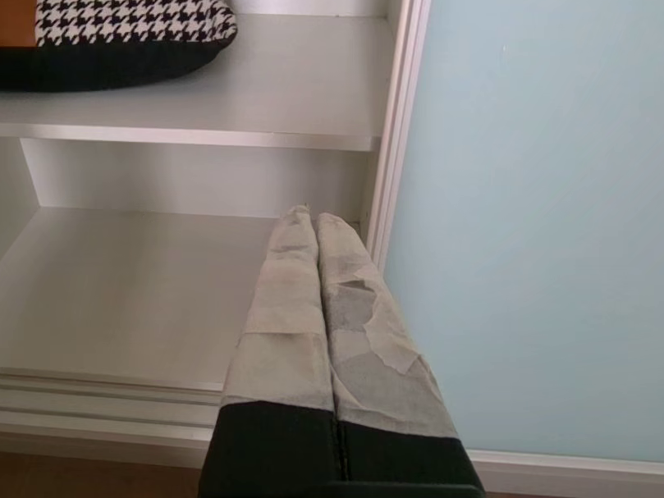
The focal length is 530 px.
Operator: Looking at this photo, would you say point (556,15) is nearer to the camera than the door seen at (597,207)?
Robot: yes
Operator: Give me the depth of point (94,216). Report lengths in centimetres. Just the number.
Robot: 110.9
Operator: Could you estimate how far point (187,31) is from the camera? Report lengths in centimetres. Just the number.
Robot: 58.3
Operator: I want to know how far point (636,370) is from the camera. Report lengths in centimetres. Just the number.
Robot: 71.2
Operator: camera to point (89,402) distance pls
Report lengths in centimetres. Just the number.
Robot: 78.0
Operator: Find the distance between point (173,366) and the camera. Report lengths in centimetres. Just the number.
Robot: 84.2
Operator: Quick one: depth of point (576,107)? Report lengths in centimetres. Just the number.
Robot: 48.4
